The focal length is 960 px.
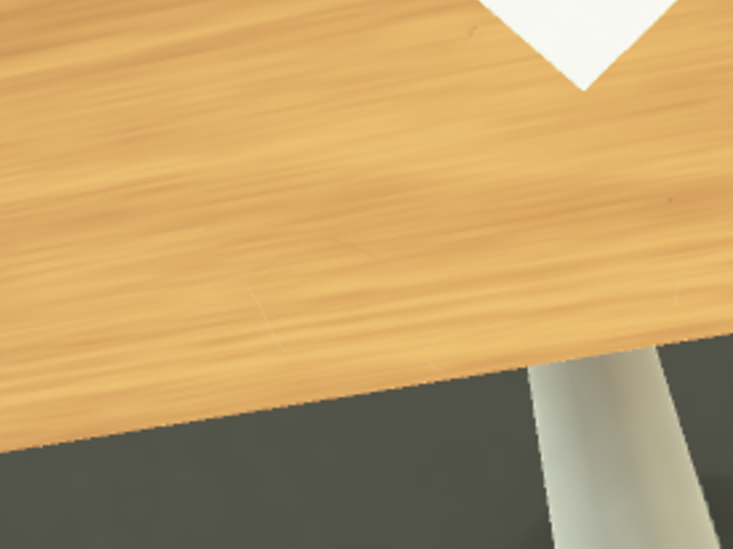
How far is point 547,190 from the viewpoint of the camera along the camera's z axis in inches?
11.55

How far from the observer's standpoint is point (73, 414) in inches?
13.97

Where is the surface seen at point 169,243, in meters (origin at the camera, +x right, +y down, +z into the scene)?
(-0.062, -0.009, 0.310)

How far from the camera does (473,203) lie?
11.69 inches

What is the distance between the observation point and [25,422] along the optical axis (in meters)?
0.358

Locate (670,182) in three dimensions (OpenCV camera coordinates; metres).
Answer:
(0.093, -0.028, 0.290)

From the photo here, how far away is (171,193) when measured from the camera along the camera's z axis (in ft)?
0.981

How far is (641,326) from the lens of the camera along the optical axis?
0.323 meters

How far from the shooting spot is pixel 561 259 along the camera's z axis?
1.011 ft

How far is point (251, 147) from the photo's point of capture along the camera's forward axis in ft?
0.947

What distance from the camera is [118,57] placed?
27.4 centimetres
